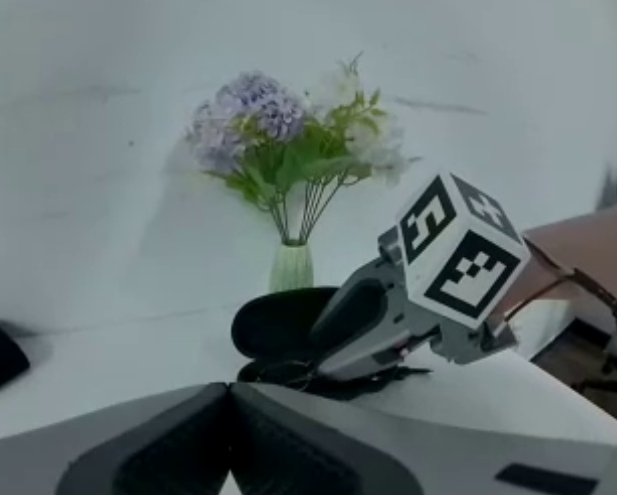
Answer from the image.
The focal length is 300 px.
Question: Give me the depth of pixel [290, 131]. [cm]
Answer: 23.3

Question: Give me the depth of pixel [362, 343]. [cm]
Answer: 25.8

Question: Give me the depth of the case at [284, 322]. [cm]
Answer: 32.9

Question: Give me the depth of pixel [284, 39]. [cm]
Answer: 35.3

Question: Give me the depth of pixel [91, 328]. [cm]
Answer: 34.8

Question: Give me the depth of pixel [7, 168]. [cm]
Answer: 23.2

